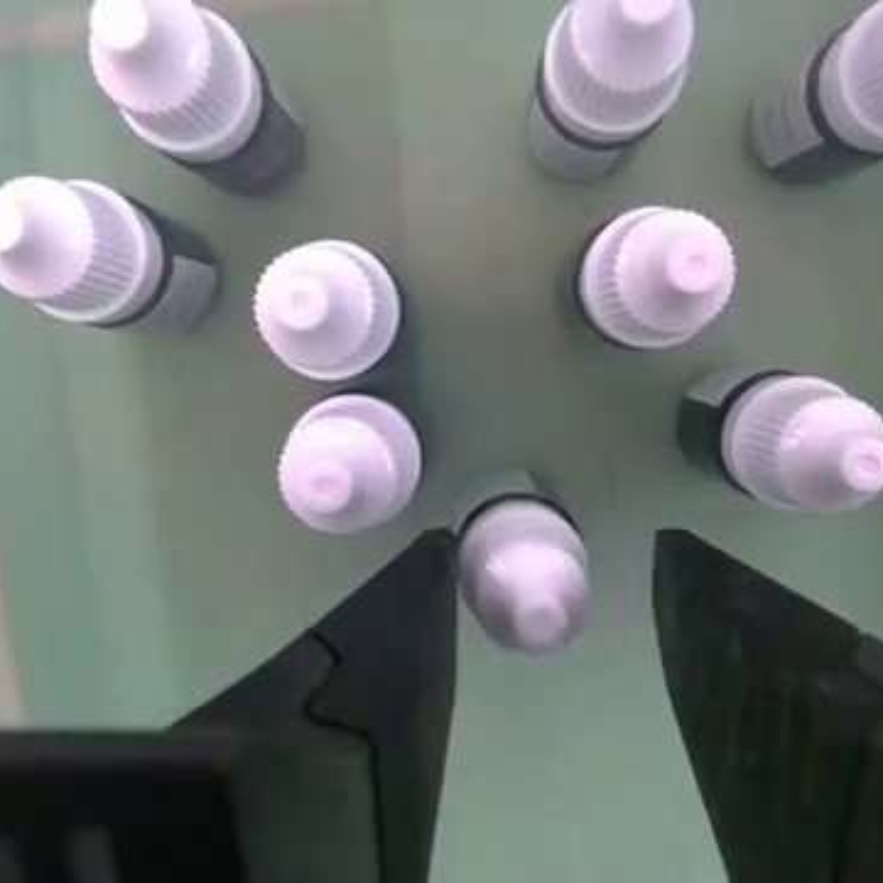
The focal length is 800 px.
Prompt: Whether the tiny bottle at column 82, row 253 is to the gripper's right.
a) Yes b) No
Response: b

